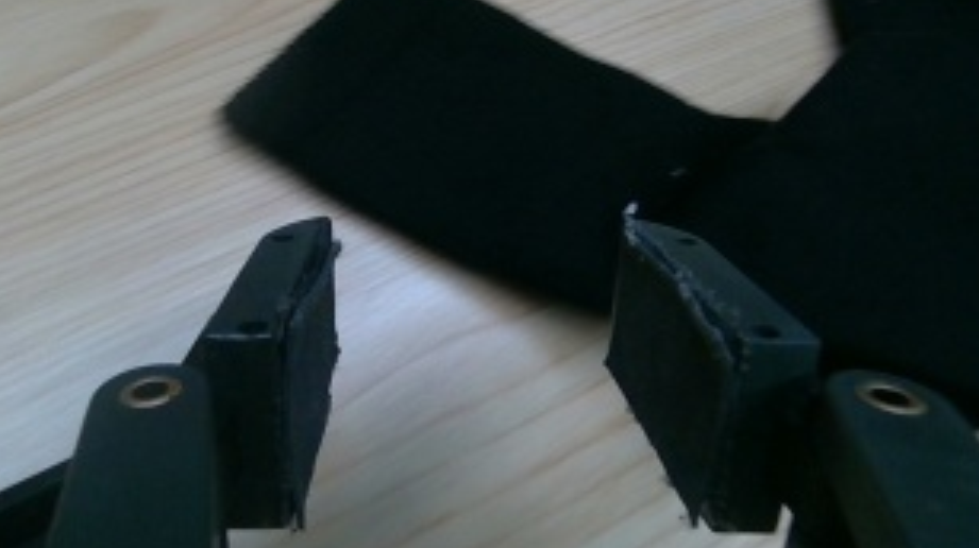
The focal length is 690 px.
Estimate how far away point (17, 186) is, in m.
0.143
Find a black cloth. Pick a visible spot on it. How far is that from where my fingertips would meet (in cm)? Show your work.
Where the fingertips would meet: pixel (467, 282), depth ≈ 11.4 cm
Black cloth: pixel (479, 135), depth ≈ 16.4 cm
Forward = object depth - fingertip depth = 16.4 - 11.4 = 5.0 cm
Right of the fingertips ≈ 0.7 cm
Down from the fingertips ≈ -3.1 cm
Distance = √(forward² + right² + down²) = √(5.0² + 0.7² + (-3.1)²) = 5.9 cm
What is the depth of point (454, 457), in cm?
12.6
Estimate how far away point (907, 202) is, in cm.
14.0
